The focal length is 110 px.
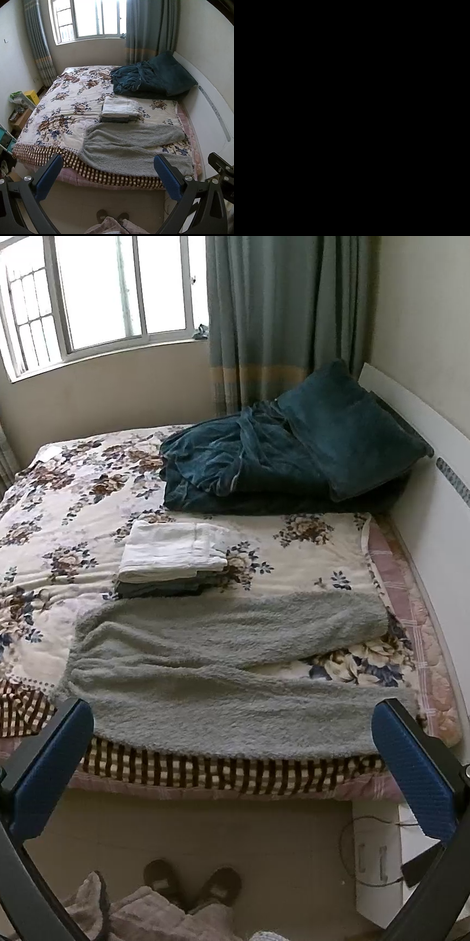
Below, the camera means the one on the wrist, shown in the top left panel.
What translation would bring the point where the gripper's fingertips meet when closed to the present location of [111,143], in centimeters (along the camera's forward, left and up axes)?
(69.7, 3.1, -16.1)

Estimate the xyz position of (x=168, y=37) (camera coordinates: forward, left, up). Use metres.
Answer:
(1.349, -0.908, 1.349)

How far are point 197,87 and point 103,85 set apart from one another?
1.169m

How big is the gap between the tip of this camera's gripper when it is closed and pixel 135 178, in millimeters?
662

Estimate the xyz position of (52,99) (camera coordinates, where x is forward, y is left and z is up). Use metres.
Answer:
(1.188, 0.796, 0.234)

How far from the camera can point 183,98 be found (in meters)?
1.221

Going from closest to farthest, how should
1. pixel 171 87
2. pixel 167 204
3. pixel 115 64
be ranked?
pixel 167 204, pixel 171 87, pixel 115 64

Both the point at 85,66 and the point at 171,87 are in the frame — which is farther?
the point at 85,66

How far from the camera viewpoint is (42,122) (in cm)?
94.6

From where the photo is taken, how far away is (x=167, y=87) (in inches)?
45.41

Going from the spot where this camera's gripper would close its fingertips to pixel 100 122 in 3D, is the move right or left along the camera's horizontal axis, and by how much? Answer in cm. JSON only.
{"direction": "left", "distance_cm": 13.8}

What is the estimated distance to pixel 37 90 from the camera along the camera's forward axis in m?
1.969

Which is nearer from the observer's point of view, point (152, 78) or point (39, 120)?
point (39, 120)

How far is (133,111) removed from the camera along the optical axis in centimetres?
93.5

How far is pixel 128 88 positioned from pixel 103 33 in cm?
132.4

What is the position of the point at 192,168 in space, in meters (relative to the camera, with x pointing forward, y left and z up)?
(0.647, -0.613, -0.395)

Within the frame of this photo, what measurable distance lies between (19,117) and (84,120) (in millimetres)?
1363

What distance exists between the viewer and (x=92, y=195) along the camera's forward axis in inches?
35.79

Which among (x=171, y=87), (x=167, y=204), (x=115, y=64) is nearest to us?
(x=167, y=204)

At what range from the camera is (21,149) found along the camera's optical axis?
713 mm

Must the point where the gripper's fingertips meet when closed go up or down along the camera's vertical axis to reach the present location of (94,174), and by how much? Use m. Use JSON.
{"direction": "down", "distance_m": 0.352}

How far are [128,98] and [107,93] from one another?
0.860 feet

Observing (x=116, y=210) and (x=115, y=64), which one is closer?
(x=116, y=210)

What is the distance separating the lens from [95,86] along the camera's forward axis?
135.5 cm

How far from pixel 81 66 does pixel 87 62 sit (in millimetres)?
172

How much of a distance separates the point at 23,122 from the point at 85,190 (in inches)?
56.24

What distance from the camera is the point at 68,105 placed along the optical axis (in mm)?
1110
